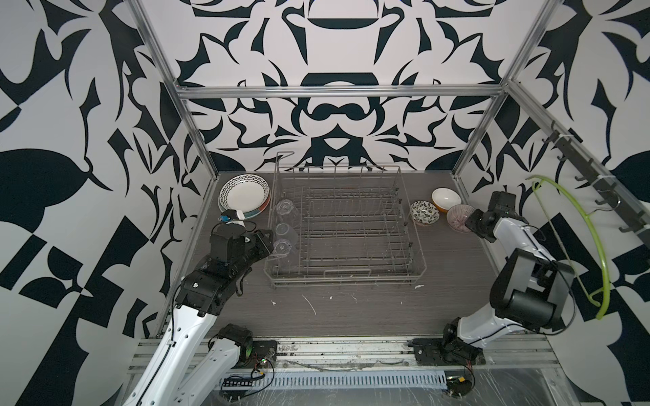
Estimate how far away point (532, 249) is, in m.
0.507
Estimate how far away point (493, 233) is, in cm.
65.4
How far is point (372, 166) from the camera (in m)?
1.261
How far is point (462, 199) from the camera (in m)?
1.171
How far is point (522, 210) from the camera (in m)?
0.872
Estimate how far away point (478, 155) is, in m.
1.132
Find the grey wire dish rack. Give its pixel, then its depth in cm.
(335, 225), 100.0 cm
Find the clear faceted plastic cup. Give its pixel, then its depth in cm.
(314, 252), 98.7 cm
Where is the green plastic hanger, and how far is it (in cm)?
(534, 185), 80.0 cm
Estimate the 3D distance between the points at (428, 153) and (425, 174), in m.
0.106
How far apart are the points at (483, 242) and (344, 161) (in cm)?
68.3
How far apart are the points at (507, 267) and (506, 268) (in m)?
0.005
